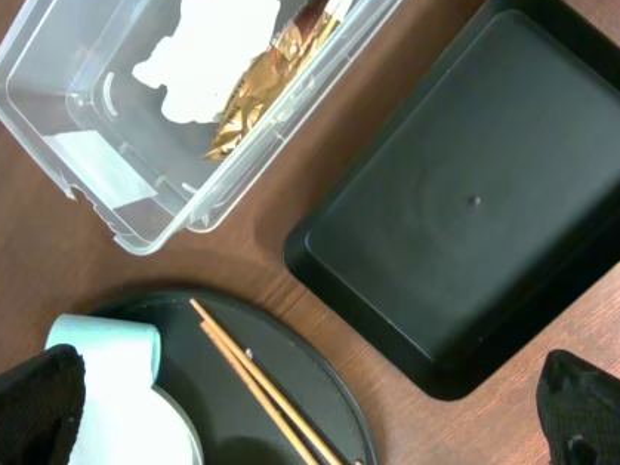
What advance is still needed to bring the fingertips level with the brown sachet at (274, 70)? -> 30.9 cm.
The brown sachet at (274, 70) is to the right of the end effector, true? -> No.
